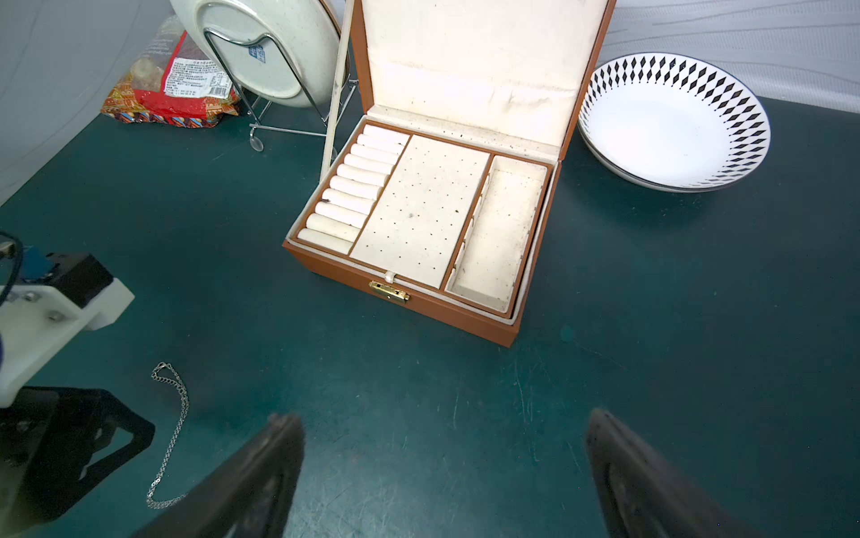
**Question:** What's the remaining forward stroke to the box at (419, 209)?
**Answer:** 23.0 cm.

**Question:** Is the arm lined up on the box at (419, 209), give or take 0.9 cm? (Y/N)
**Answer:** N.

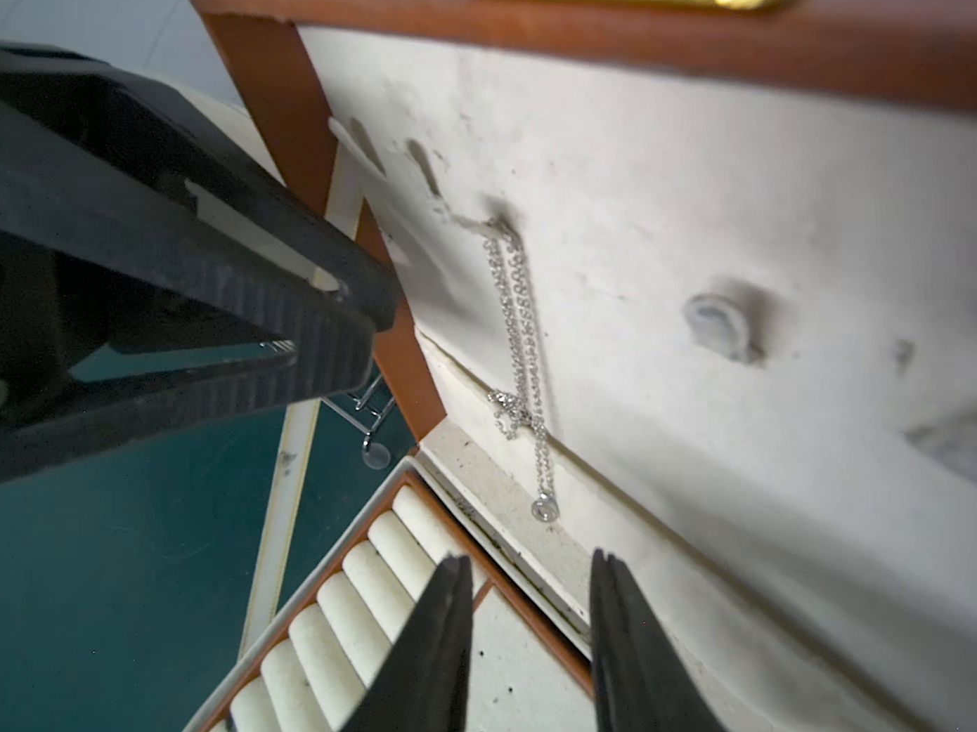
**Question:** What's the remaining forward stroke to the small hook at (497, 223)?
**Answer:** 3.6 cm.

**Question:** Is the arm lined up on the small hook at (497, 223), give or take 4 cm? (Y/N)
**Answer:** N.

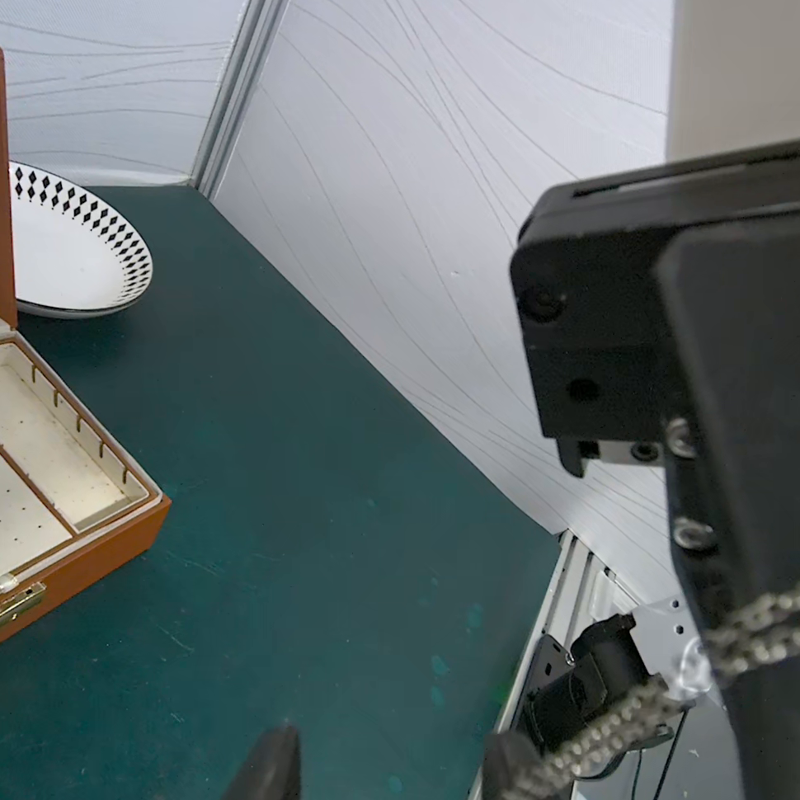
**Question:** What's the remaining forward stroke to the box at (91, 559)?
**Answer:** 22.6 cm.

